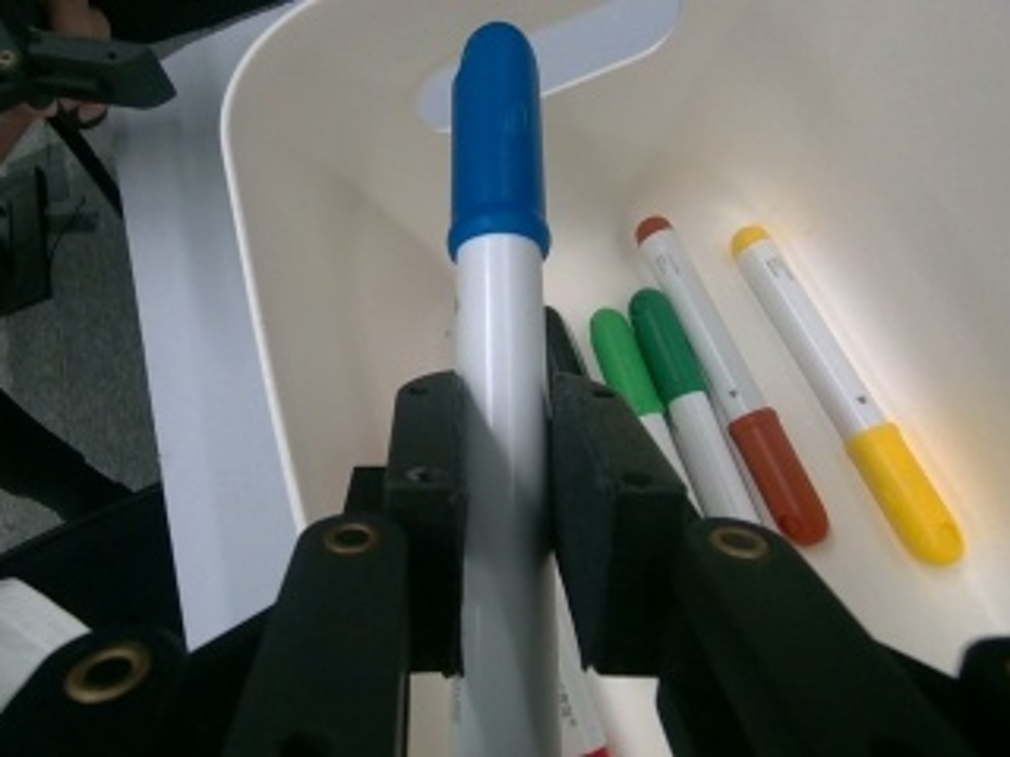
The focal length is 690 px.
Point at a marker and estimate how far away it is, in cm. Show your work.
Position in the image: (888, 465)
Edge pixels: (745, 228), (947, 563)
Apparent size = √((947 − 745)² + (563 − 228)²) = 391 px
Real size ≈ 13.3 cm
Distance = focal length × real size ÷ apparent size = 690 × 13.3 ÷ 391 = 23.5 cm
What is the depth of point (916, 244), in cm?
21.0
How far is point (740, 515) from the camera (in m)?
0.226
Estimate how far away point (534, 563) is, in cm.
9.2
